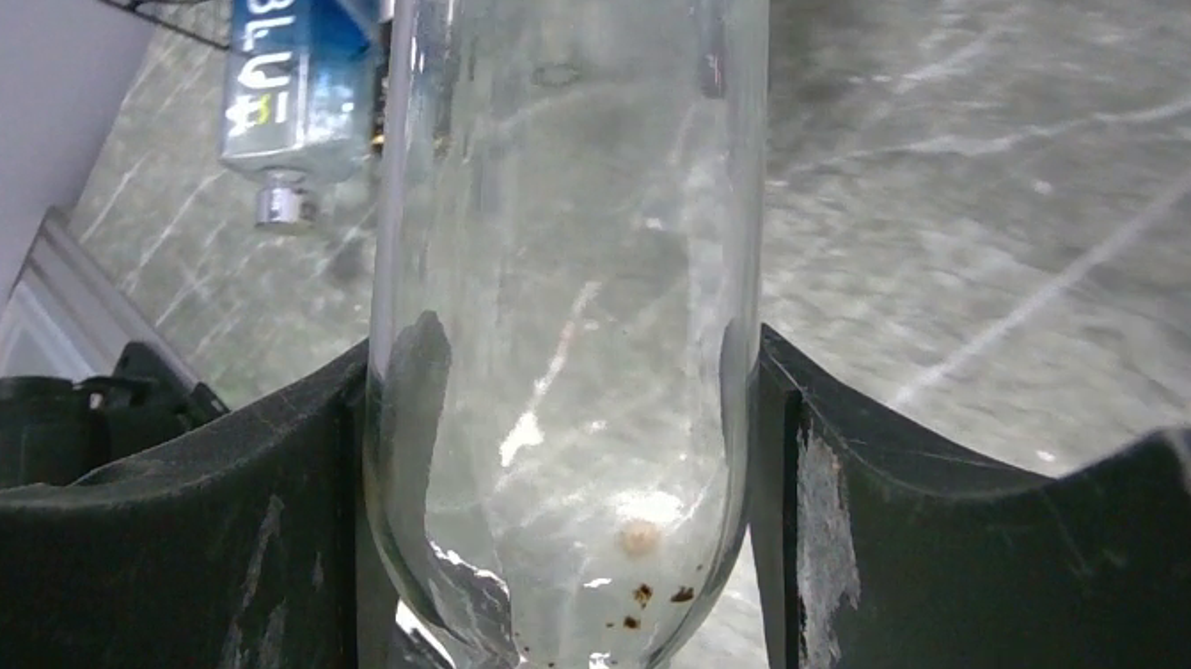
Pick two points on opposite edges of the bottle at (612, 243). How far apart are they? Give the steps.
True span ≈ 5.8 cm
Opposite edges: (378, 230), (759, 252)
Span in the image = sqrt((759 - 378)^2 + (252 - 230)^2) = 382 px
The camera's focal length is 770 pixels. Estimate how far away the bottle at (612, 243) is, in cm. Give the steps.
Depth = focal length * true span / span in the image = 770 * 5.8 / 382 = 11.7 cm
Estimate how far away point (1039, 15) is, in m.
0.328
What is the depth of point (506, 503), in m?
0.107
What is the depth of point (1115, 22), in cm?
31.4
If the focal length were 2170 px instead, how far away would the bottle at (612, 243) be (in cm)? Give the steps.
Depth = focal length * true span / span in the image = 2170 * 5.8 / 382 = 32.9 cm
